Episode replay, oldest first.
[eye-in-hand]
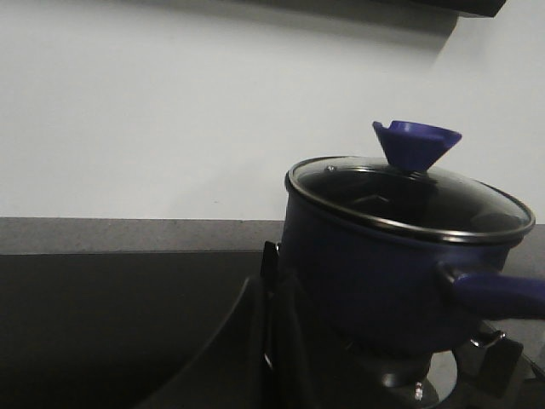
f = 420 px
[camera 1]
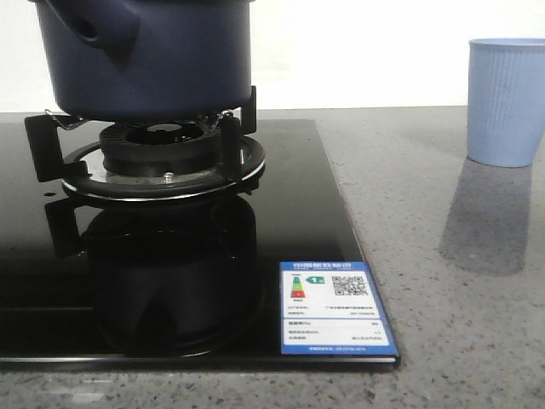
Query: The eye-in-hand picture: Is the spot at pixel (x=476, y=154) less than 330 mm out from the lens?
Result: Nope
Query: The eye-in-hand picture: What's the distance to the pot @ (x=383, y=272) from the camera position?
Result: About 253 mm
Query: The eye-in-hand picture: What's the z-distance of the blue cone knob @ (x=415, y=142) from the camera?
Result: About 275 mm
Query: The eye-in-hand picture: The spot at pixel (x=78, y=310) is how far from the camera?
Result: About 368 mm
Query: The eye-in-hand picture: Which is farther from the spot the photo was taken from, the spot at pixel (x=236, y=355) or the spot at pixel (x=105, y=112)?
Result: The spot at pixel (x=105, y=112)
